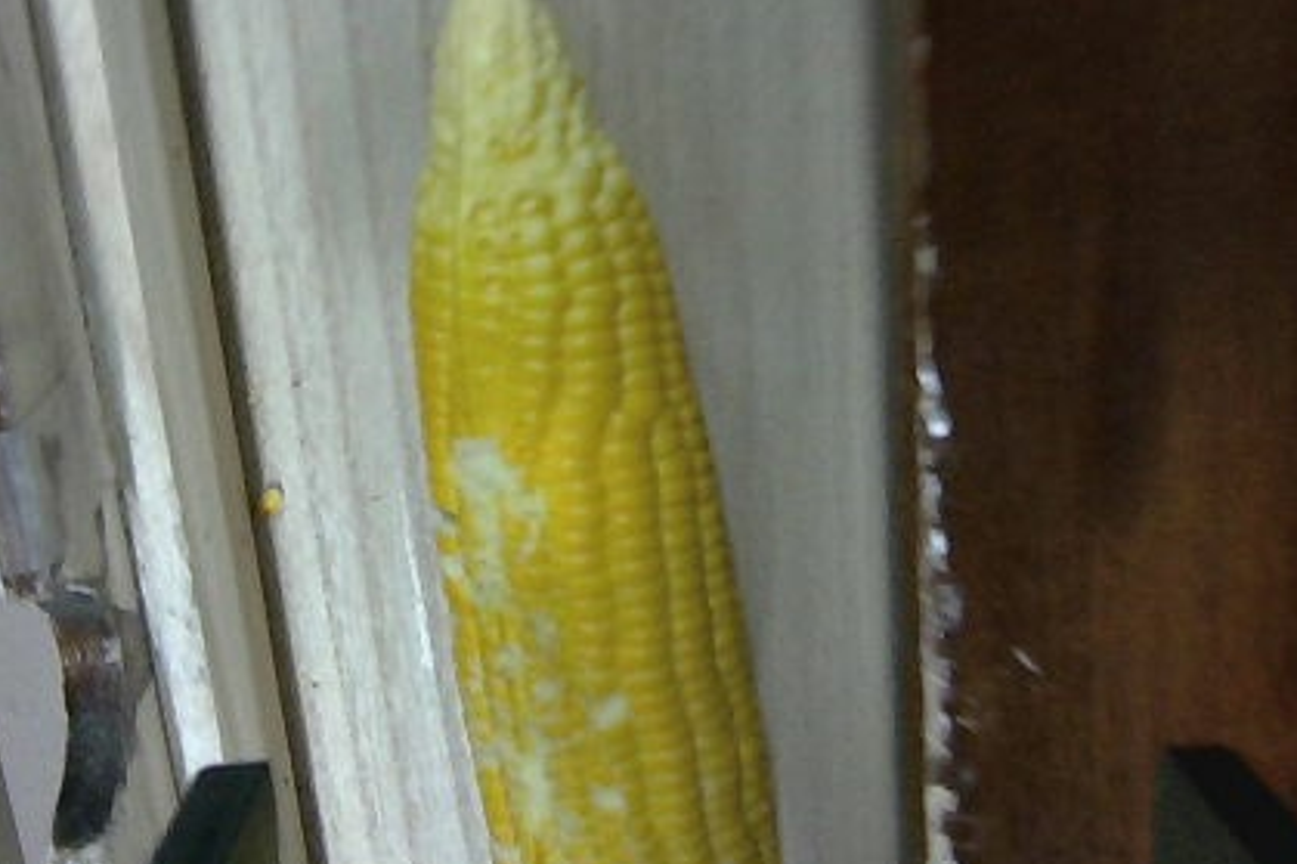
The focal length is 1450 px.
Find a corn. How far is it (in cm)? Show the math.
Pixel: (602, 661)
Edge pixels: (448, 515), (709, 467)
Apparent span = sqrt((709 - 448)**2 + (515 - 467)**2) = 265 px
True span ~ 4.5 cm
Depth = focal length * true span / apparent span = 1450 * 4.5 / 265 = 24.6 cm
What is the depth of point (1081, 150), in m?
0.176
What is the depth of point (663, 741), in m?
0.242
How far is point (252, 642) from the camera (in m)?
0.274
